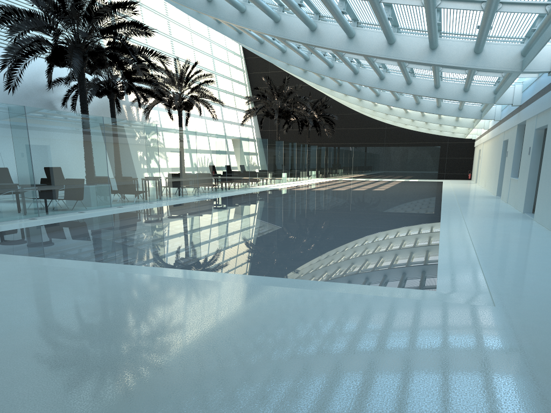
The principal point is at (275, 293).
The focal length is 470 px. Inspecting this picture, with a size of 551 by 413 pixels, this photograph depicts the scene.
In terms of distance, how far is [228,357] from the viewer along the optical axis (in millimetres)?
3398

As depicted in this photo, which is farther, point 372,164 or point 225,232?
point 372,164

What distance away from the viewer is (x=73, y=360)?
3344 mm

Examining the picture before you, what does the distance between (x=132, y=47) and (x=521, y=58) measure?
9.93 metres

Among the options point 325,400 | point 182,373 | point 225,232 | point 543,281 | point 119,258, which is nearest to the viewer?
point 325,400

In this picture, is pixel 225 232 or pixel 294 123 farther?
pixel 294 123

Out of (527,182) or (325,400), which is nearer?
(325,400)

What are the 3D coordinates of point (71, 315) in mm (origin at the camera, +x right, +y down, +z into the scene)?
(-1883, 200, 4327)

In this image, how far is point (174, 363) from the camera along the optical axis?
10.8 ft

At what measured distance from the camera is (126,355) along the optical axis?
3439 mm

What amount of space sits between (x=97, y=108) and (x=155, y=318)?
887 inches

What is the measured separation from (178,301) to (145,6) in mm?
30090

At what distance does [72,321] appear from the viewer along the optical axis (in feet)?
13.7

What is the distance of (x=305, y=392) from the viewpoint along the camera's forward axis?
2.89m

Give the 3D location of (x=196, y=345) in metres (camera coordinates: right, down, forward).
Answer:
(-0.61, 0.40, 3.62)

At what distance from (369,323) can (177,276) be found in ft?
9.01

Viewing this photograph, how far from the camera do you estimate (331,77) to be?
1716 cm

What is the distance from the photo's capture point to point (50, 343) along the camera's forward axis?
3.65 meters

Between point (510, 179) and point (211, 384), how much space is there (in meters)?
16.6

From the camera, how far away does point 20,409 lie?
2.68 meters

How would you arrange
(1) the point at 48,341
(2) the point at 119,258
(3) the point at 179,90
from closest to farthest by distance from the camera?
(1) the point at 48,341 → (2) the point at 119,258 → (3) the point at 179,90

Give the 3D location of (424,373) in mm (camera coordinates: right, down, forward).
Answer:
(1001, 537, 3157)

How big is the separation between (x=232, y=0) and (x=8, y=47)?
22.2 feet
